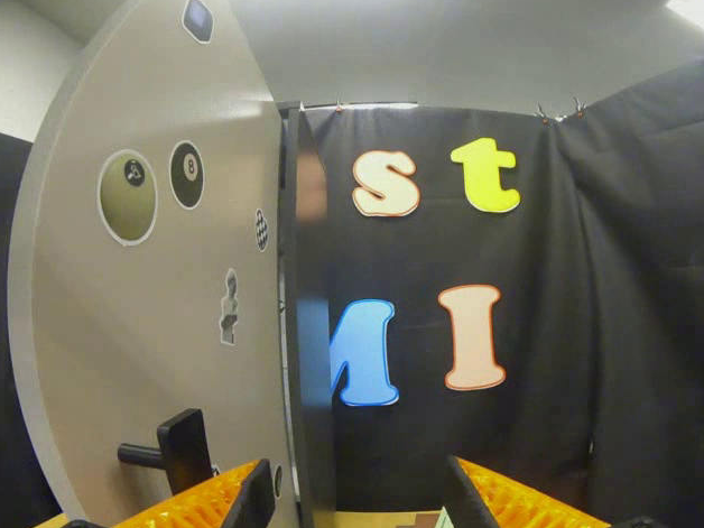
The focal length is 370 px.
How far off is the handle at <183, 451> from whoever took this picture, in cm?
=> 13.0 cm
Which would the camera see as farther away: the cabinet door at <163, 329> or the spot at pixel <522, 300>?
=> the spot at pixel <522, 300>
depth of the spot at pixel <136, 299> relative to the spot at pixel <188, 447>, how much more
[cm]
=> 3.1 cm
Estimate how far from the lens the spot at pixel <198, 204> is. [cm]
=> 24.5 cm
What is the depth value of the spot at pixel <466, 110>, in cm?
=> 108.3 cm
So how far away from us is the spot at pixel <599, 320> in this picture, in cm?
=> 72.3 cm
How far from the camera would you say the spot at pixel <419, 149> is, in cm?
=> 102.8 cm
